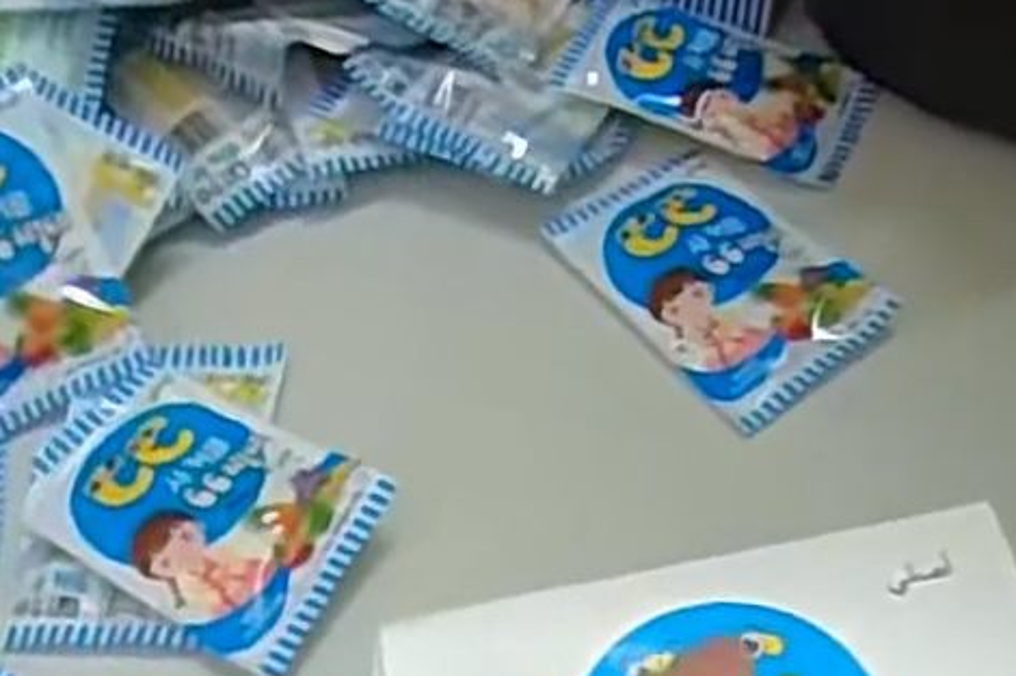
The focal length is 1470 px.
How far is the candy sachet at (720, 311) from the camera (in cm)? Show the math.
Opposite edges: (631, 179), (831, 377)
Actual size: about 8.9 cm
Size in the image = sqrt((831 - 631)^2 + (377 - 179)^2) = 281 px
Depth = focal length * actual size / size in the image = 1470 * 8.9 / 281 = 46.6 cm
